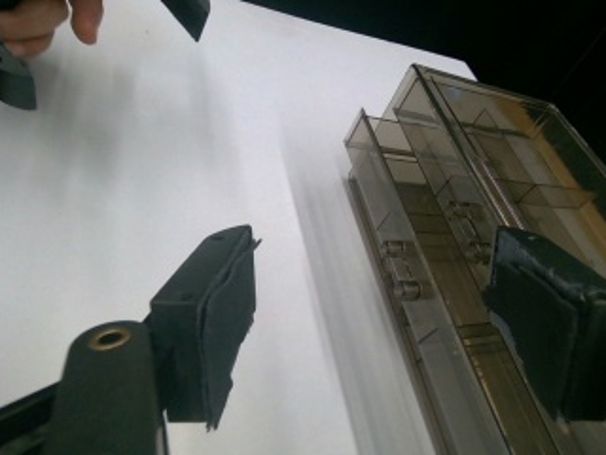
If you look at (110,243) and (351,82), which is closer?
(110,243)

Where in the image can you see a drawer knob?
(396, 266)

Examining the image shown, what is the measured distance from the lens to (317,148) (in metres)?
0.340

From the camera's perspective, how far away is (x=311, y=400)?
0.210 metres

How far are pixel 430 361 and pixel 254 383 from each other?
94mm

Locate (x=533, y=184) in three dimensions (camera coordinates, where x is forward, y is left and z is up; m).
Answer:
(0.244, -0.144, 0.027)

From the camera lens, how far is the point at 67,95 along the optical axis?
0.287 metres

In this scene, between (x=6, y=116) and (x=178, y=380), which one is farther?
(x=6, y=116)

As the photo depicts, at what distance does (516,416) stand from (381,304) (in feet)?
0.344

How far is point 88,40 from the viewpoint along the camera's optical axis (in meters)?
0.252

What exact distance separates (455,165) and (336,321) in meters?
0.112

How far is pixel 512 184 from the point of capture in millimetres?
238

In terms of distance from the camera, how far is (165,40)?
0.364m

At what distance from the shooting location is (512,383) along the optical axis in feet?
0.579

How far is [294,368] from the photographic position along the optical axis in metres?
0.218

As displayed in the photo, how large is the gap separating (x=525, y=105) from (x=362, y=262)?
0.538ft

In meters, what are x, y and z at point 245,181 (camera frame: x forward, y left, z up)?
(0.293, 0.039, 0.032)
